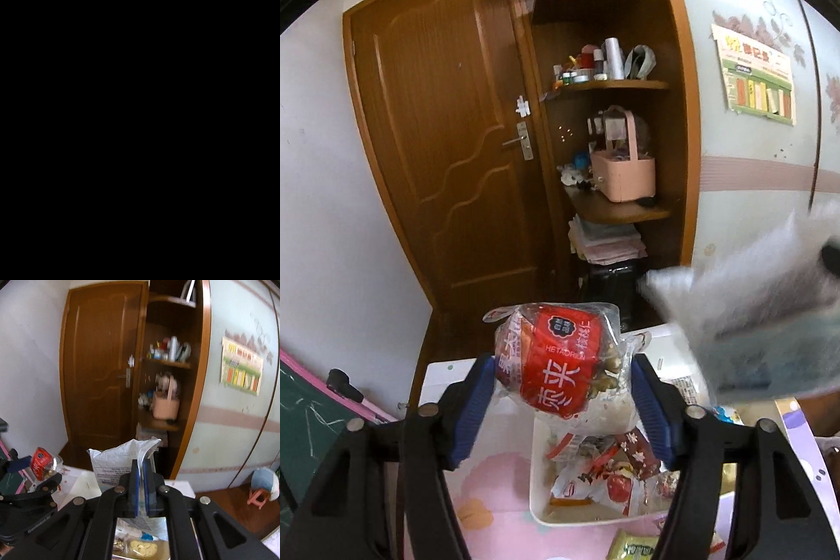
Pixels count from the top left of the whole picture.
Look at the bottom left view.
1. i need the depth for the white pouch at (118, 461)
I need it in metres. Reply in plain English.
It's 0.139 metres away.
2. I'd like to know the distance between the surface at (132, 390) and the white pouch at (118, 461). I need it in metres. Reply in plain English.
About 1.241 metres apart.
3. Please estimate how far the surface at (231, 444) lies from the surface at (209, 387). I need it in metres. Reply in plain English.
Roughly 0.536 metres.
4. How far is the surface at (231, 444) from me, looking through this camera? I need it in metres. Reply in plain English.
It's roughly 0.857 metres from the lens.
